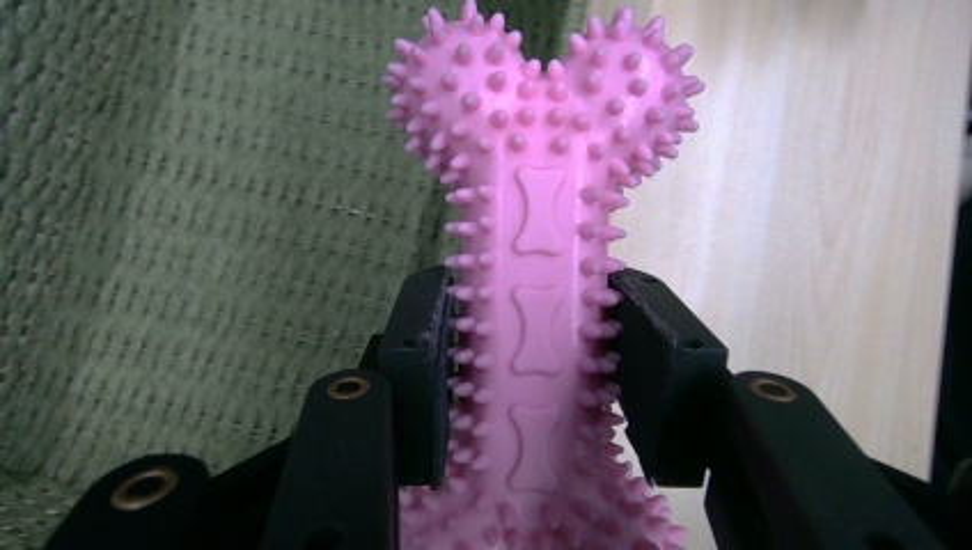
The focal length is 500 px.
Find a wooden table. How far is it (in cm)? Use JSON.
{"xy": [826, 207], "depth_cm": 28.4}
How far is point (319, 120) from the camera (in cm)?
28.6
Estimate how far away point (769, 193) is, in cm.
28.5
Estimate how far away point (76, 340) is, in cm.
27.8
